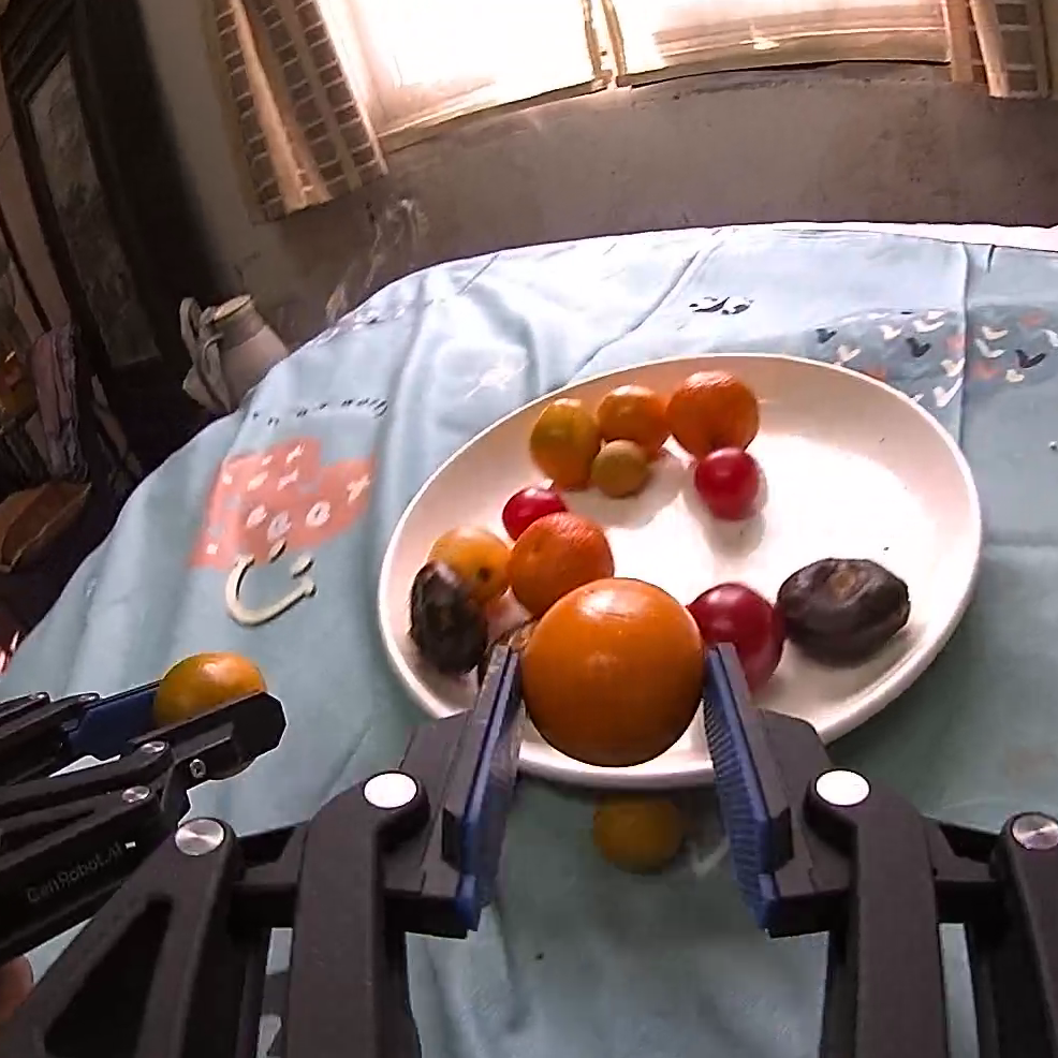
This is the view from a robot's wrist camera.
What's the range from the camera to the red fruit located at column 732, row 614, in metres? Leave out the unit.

0.21

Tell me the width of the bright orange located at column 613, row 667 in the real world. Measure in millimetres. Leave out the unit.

31

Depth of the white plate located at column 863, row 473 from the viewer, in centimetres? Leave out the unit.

30

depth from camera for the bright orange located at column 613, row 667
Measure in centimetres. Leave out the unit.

11

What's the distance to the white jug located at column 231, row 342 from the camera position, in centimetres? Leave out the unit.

93

